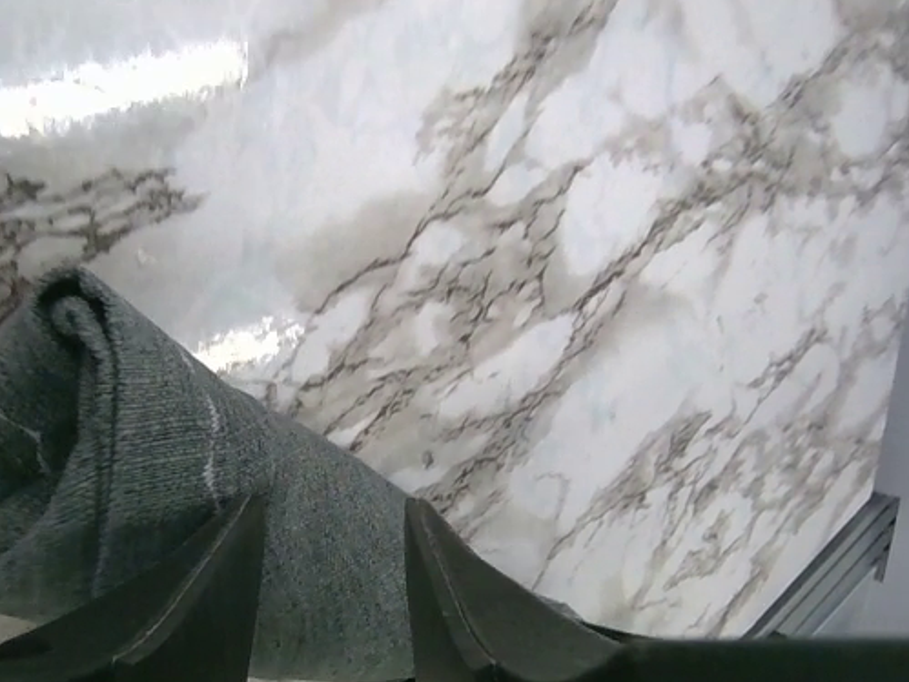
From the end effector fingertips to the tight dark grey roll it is 5 cm.
